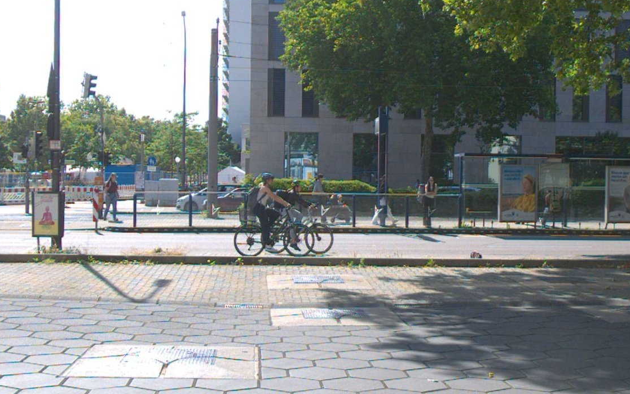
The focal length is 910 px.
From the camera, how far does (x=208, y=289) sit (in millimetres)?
13002

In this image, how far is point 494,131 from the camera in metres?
56.6

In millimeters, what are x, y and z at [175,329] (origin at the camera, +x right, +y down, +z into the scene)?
(-1481, 1337, 9703)

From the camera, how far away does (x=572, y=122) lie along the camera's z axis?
220ft

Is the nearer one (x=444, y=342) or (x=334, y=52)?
(x=444, y=342)

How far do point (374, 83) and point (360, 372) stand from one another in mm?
49345

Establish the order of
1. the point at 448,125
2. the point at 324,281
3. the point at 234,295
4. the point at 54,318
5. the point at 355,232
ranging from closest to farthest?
the point at 54,318 → the point at 234,295 → the point at 324,281 → the point at 355,232 → the point at 448,125

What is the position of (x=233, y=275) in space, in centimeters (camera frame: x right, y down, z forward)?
(-131, 119, 1472)

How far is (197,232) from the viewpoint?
2910cm

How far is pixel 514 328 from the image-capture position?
10.0 m

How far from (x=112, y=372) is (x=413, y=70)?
4412cm

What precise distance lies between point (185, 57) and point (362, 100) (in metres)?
11.3

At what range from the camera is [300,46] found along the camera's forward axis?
2139 inches

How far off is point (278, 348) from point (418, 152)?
58790 millimetres

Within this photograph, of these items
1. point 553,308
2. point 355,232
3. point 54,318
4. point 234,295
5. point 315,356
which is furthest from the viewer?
point 355,232

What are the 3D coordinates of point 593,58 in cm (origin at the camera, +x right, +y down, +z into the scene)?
(768, -365, 2498)

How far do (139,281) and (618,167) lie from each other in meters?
21.8

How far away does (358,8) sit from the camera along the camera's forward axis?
161 feet

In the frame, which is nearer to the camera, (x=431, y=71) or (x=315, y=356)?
(x=315, y=356)

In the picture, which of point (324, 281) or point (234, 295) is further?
point (324, 281)

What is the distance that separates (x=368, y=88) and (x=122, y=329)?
44.6m

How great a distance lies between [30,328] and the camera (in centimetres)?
948

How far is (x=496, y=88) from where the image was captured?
2015 inches
